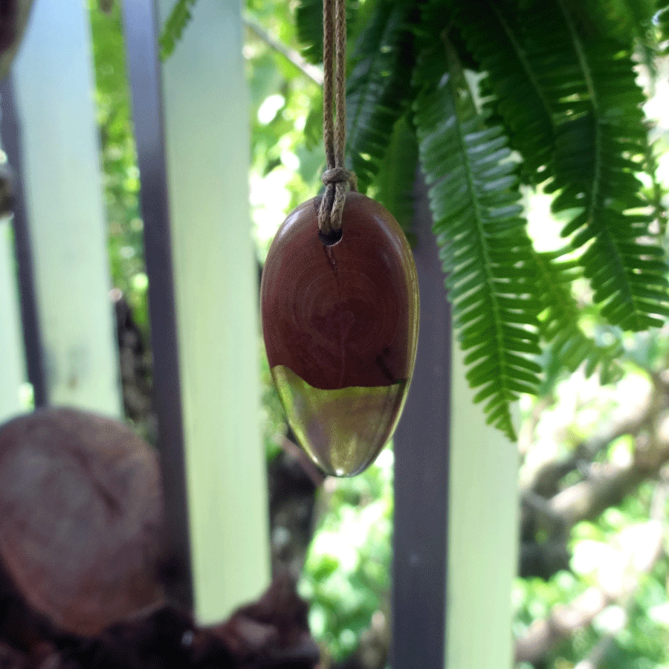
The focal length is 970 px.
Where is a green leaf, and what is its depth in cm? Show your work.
Position in the image: (479, 238)
Edge pixels: (434, 54), (514, 435)
Span in pixels = √((514 − 434)² + (435 − 54)²) = 389 px
Real span ≈ 8.5 cm
Depth = focal length × real span / span in pixels = 970 × 8.5 / 389 = 21.2 cm
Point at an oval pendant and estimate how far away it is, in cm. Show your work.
Position in the image: (341, 331)
Edge pixels: (341, 476), (348, 195)
Span in pixels = √((348 − 341)² + (476 − 195)²) = 281 px
Real span ≈ 5.3 cm
Depth = focal length × real span / span in pixels = 970 × 5.3 / 281 = 18.3 cm
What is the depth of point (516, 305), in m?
0.21
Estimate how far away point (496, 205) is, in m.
0.21
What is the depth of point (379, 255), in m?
0.18
